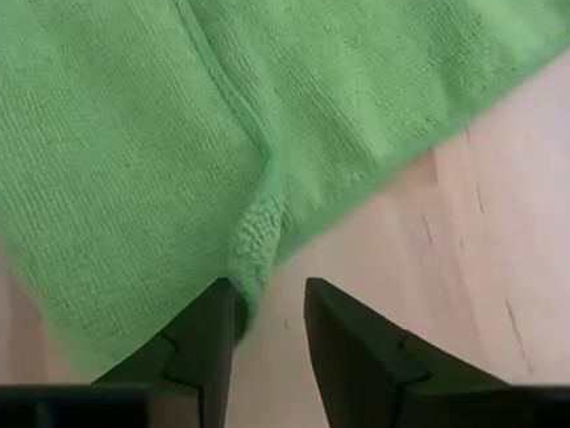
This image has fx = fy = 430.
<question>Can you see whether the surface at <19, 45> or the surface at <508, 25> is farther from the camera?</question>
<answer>I'd go with the surface at <508, 25>.</answer>
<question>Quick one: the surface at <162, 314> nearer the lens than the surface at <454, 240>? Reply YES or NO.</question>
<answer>YES</answer>
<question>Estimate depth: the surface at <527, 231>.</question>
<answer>I'd estimate 6.4 inches.</answer>
